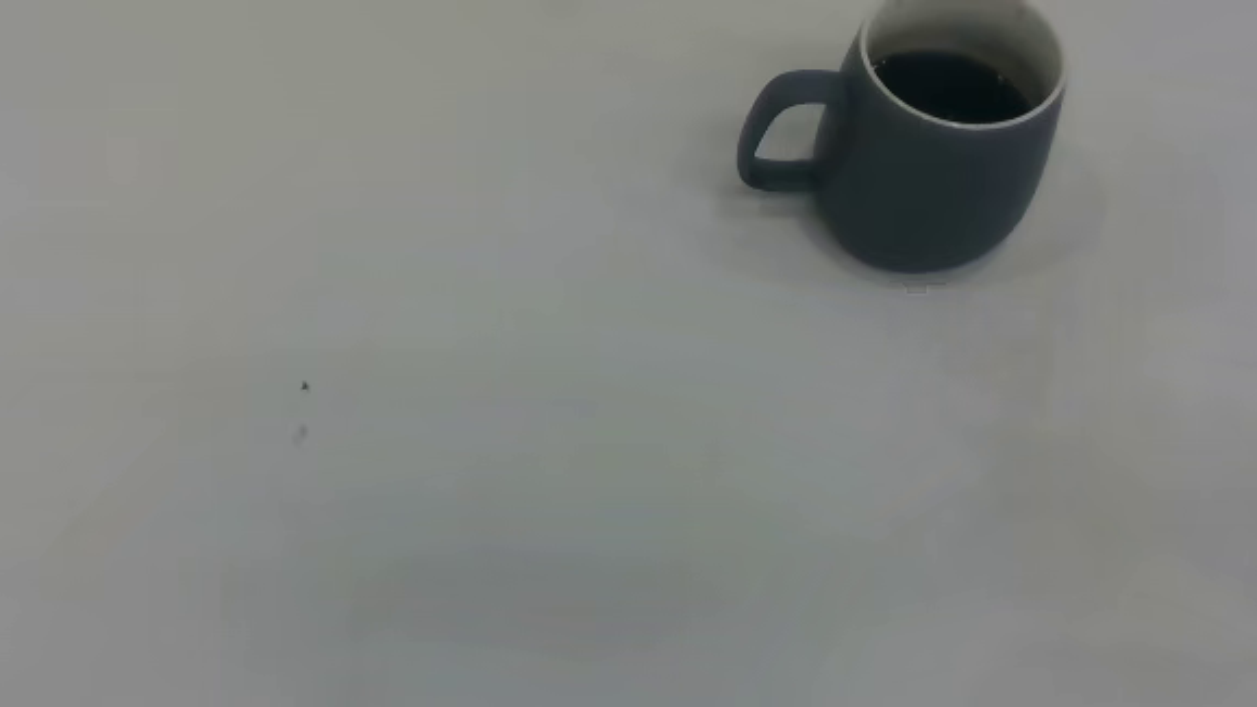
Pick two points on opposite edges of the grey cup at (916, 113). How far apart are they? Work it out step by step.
Real span ~ 9.8 cm
Endpoints: (842, 63), (1034, 192)
Span in the image = sqrt((1034 - 842)**2 + (192 - 63)**2) = 231 px
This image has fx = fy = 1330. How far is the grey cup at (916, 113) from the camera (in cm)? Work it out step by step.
Depth = focal length * real span / span in the image = 1330 * 9.8 / 231 = 56.4 cm
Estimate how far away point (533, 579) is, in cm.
52.7
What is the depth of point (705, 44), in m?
0.651
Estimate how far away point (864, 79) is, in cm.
52.9
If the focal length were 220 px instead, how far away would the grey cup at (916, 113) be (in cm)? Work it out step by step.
Depth = focal length * real span / span in the image = 220 * 9.8 / 231 = 9.3 cm
